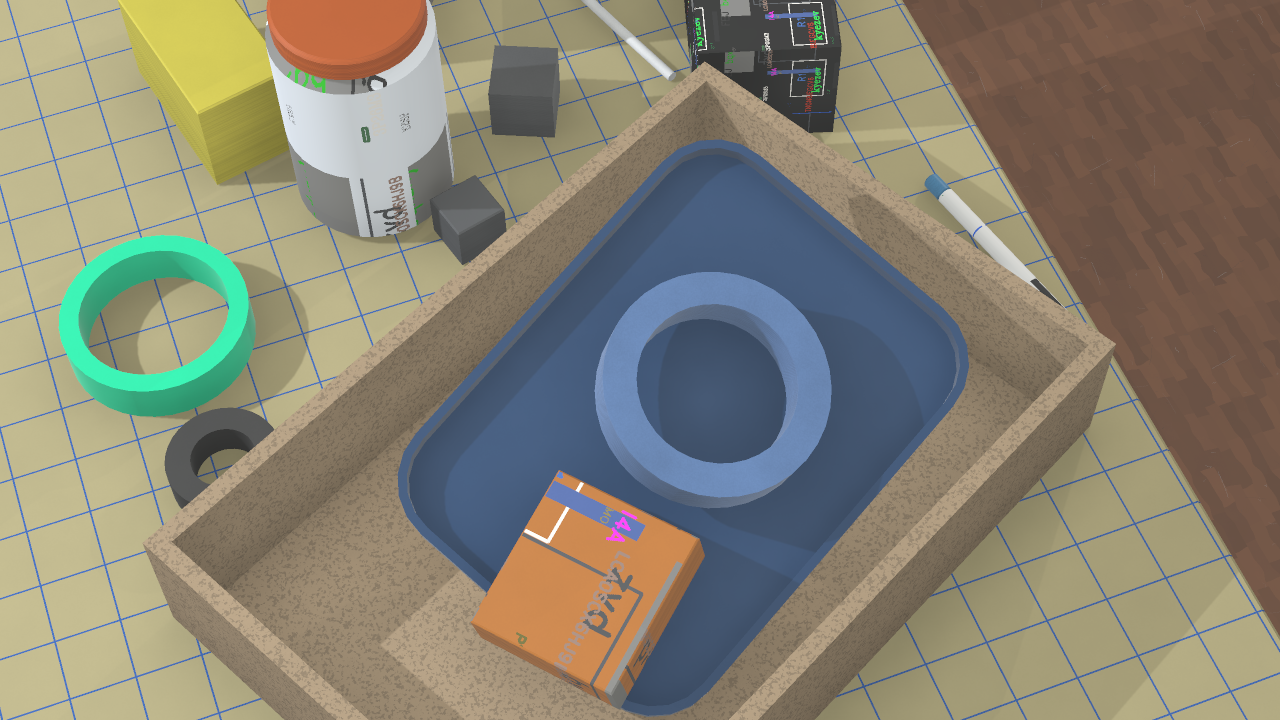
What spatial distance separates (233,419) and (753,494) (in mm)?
268

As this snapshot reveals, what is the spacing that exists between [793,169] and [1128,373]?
2.627ft

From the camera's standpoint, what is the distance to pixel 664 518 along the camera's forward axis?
103.2 centimetres

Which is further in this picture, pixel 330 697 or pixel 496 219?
pixel 496 219

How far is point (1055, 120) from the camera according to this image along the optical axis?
199.5cm

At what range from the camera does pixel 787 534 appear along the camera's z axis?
3.384 feet

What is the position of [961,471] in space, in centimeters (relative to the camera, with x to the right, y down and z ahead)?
(15.9, 5.5, 108.7)

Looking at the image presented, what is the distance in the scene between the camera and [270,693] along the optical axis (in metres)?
1.00

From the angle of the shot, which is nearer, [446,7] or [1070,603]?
[1070,603]

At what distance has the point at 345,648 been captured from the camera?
1.04 metres

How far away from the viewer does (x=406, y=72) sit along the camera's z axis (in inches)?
42.19

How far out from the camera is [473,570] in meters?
1.02

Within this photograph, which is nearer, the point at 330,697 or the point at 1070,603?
the point at 330,697

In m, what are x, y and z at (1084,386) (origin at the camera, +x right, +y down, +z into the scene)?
(0.211, 0.013, 1.042)

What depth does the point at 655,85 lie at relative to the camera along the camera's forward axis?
1.23 m

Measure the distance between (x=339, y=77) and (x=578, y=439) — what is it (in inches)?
8.25

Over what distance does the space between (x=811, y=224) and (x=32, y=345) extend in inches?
16.02
